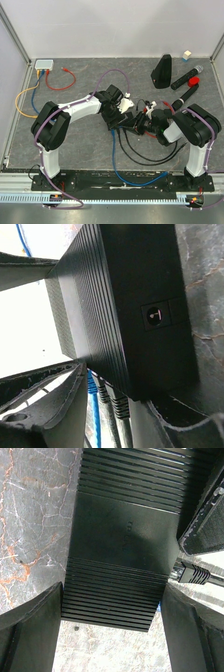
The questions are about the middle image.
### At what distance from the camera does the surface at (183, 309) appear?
3.6 inches

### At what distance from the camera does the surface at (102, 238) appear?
3.2 inches

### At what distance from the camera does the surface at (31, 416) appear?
2.9 inches

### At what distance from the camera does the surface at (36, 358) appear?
30.4 inches

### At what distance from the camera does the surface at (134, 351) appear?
3.5 inches

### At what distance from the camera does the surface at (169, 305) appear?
3.5 inches

